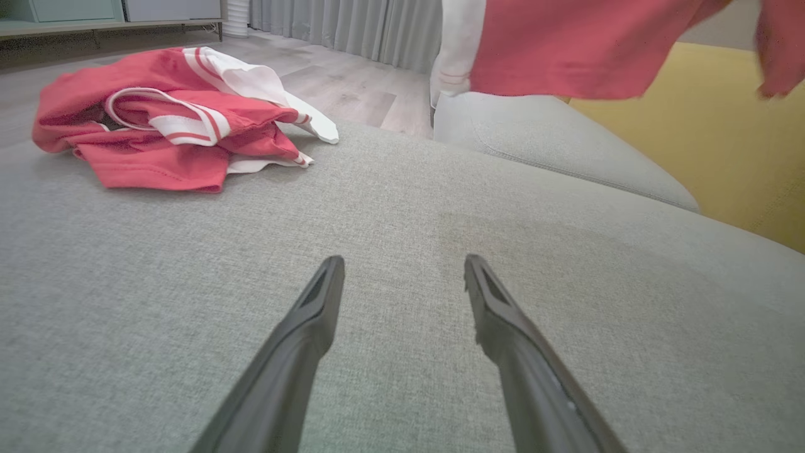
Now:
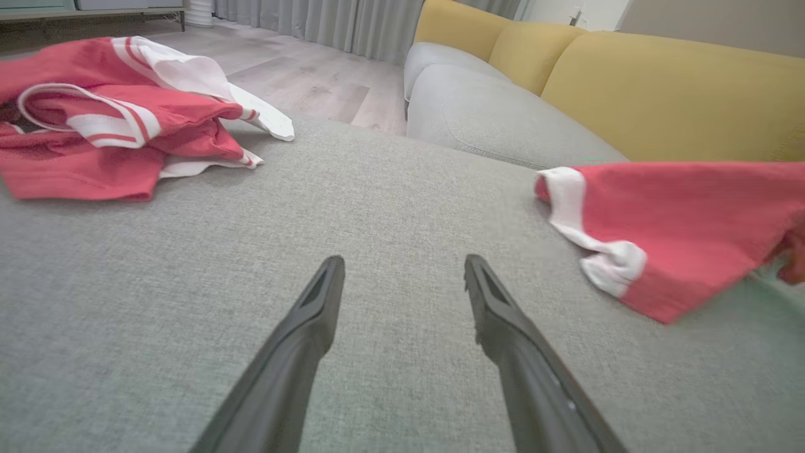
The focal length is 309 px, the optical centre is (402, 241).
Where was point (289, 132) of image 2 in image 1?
[334, 135]
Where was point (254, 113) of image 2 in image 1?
[307, 117]
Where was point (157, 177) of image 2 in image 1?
[225, 172]
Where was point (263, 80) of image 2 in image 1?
[295, 88]
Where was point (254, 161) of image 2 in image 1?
[306, 161]
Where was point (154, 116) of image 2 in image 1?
[225, 118]
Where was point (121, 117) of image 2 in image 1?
[197, 118]
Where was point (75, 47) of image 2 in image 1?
[152, 56]
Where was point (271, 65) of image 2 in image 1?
[302, 74]
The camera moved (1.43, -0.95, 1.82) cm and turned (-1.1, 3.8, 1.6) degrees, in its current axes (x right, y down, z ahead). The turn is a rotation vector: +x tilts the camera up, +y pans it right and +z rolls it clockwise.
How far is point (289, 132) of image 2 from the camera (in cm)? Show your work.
In image 1: (334, 135)
Lens distortion: small
Corrected for the turn = (334, 135) rotated by (1.1, -3.8, -1.6) degrees = (309, 129)
Shift in x = 309 - 289 = 20 px
Pixels from centre = 309 - 402 = -93 px
Depth = (focal length · move right - pixels from centre · move ahead) / shift = (309 · 1.43 - (-93) · 1.82) / 20 = (441.87 - (-169.26)) / 20 = 611.13 / 20 = 30.6 cm
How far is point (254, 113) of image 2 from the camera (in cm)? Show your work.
In image 1: (307, 117)
Lens distortion: small
Corrected for the turn = (307, 117) rotated by (1.1, -3.8, -1.6) degrees = (280, 110)
Shift in x = 280 - 254 = 26 px
Pixels from centre = 280 - 402 = -122 px
Depth = (focal length · move right - pixels from centre · move ahead) / shift = (309 · 1.43 - (-122) · 1.82) / 26 = (441.87 - (-222.04)) / 26 = 663.91 / 26 = 25.5 cm
